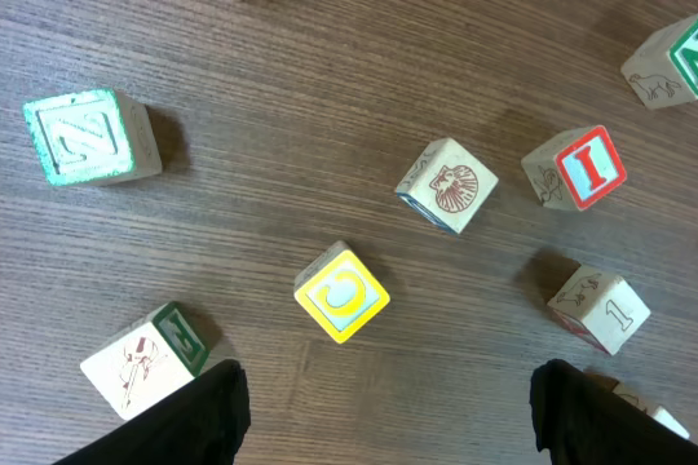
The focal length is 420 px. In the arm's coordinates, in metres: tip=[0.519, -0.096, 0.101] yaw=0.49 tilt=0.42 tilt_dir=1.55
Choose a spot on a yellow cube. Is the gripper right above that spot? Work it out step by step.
Yellow cube: at (340, 295)
Going straight down, the gripper lands at: (353, 298)
Offset right in the picture ≈ -0.005 m
Offset up in the picture ≈ 0.001 m
Picture right, in the arm's axes = (cos(yaw), sin(yaw)) = (cos(0.49), sin(0.49)) = (0.882, 0.471)
Picture up, in the arm's axes = (-sin(yaw), cos(yaw)) = (-0.471, 0.882)
Move = offset right × picture right + offset up × picture up = -0.005 × (0.882, 0.471) + 0.001 × (-0.471, 0.882) = (-0.005, -0.001) m
Goal = tip + move = (0.519, -0.096) + (-0.005, -0.001) = (0.514, -0.097) m
Distance to move = √((-0.005)² + (-0.001)²) = 0.005 m
Lined up (within 0.02 m)? 0.005 < 0.02, so yes
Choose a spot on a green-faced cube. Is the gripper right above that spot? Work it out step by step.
Green-faced cube: at (683, 60)
Going straight down, the gripper lands at: (353, 298)
Offset right in the picture ≈ 0.152 m
Offset up in the picture ≈ 0.107 m
Picture right, in the arm's axes = (cos(yaw), sin(yaw)) = (cos(0.49), sin(0.49)) = (0.882, 0.471)
Picture up, in the arm's axes = (-sin(yaw), cos(yaw)) = (-0.471, 0.882)
Move = offset right × picture right + offset up × picture up = 0.152 × (0.882, 0.471) + 0.107 × (-0.471, 0.882) = (0.084, 0.166) m
Goal = tip + move = (0.519, -0.096) + (0.084, 0.166) = (0.603, 0.070) m
Distance to move = √(0.084² + 0.166²) = 0.186 m
Lined up (within 0.02 m)? 0.186 ≥ 0.02, so no
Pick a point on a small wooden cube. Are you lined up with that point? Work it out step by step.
Small wooden cube: at (573, 167)
Going straight down, the gripper lands at: (353, 298)
Offset right in the picture ≈ 0.099 m
Offset up in the picture ≈ 0.056 m
Picture right, in the arm's axes = (cos(yaw), sin(yaw)) = (cos(0.49), sin(0.49)) = (0.882, 0.471)
Picture up, in the arm's axes = (-sin(yaw), cos(yaw)) = (-0.471, 0.882)
Move = offset right × picture right + offset up × picture up = 0.099 × (0.882, 0.471) + 0.056 × (-0.471, 0.882) = (0.061, 0.096) m
Goal = tip + move = (0.519, -0.096) + (0.061, 0.096) = (0.580, 0.000) m
Distance to move = √(0.061² + 0.096²) = 0.114 m
Lined up (within 0.02 m)? 0.114 ≥ 0.02, so no
